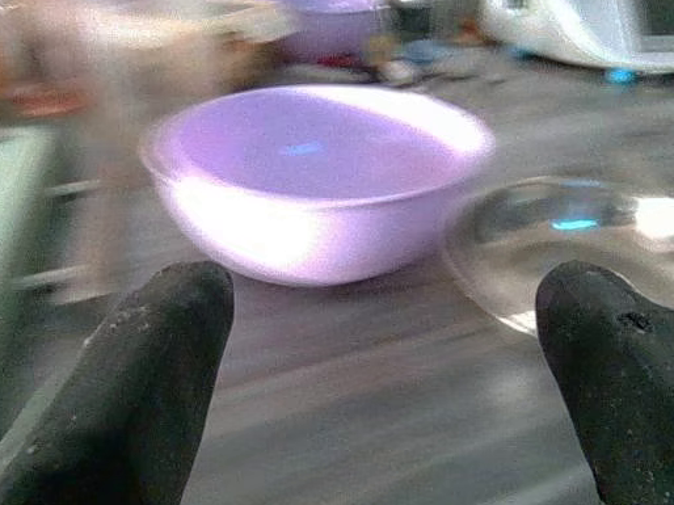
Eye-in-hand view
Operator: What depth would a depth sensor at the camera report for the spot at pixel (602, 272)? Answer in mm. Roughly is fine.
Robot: around 91 millimeters
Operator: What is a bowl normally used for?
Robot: A bowl is normally used for holding, mixing or serving food.
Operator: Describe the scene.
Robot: Two dark gripper fingers reach over a grey surface with a streaky, wood-like look. A light purple bowl sits ahead of them, with a clear, shiny round dish or bowl to its right. The background is cluttered and blurred, with a white object at the top right.
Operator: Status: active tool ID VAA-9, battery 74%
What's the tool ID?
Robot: The tool ID is VAA-9.
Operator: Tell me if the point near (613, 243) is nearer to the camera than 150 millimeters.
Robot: no
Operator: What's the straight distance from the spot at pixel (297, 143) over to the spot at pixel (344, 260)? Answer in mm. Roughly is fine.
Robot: around 108 millimeters
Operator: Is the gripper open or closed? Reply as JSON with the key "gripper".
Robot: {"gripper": "open"}
